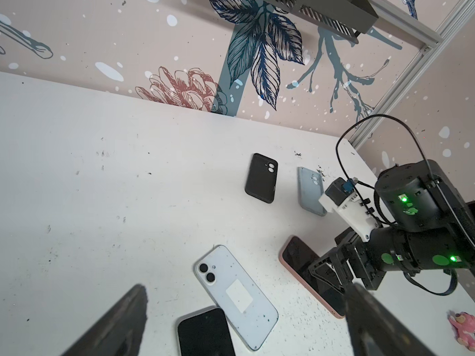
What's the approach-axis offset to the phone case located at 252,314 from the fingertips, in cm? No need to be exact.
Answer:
The forward distance from the fingertips along the gripper's pointing direction to the phone case located at 252,314 is 16 centimetres.
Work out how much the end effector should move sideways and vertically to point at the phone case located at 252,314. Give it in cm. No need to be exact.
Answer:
The alignment correction needed for the phone case located at 252,314 in the gripper's own frame is 1 centimetre to the right and 27 centimetres down.
